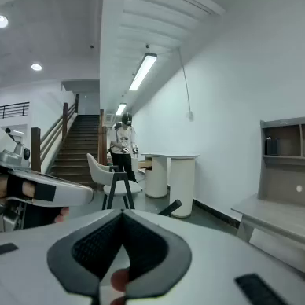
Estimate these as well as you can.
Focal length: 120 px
> What's the camera depth reading for the staircase near (75, 149)? Tell me briefly.
Approximately 2.91 m.
> Checking: how far is the spot at (114, 130) from my camera right now? Tell me briefly.
Roughly 2.11 m from the viewpoint.
> Straight-line distance, the staircase near (75, 149) to the spot at (114, 130)? Answer in a sentence.
The distance is about 1.72 m.
